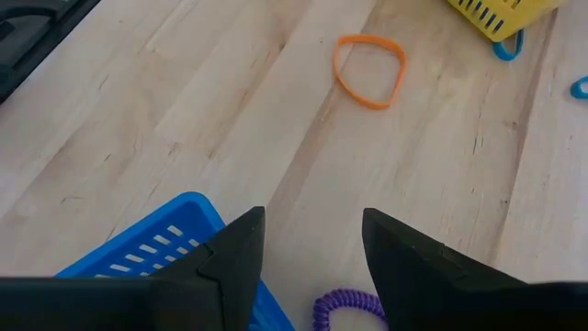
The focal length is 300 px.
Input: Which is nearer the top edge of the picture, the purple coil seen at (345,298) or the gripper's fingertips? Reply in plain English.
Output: The gripper's fingertips are closer to the top edge than the purple coil seen at (345,298).
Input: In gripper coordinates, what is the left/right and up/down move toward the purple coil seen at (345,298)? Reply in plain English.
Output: The alignment correction needed for the purple coil seen at (345,298) in gripper coordinates is 0.8 inches right and 2.9 inches down.
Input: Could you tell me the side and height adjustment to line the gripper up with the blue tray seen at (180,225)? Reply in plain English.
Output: Along its own axes, the gripper should go toward the blue tray seen at (180,225) by 2.5 inches left and 0.7 inches down.
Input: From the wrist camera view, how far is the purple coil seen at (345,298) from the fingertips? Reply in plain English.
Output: Straight-line range from the fingertips to the purple coil seen at (345,298): 3.3 inches.
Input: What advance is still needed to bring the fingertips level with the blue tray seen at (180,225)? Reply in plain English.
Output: In the pointing direction, the distance still to close between the jaws and the blue tray seen at (180,225) is 0.9 inches.
